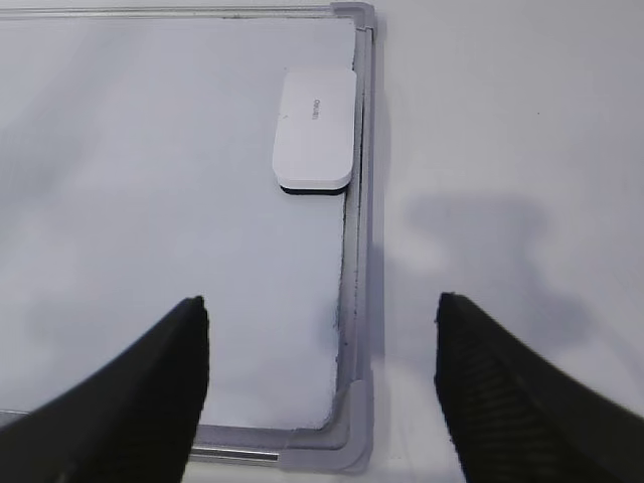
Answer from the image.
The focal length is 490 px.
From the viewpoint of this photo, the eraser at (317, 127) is 15.3 inches away.
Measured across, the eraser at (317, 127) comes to 2.4 inches.
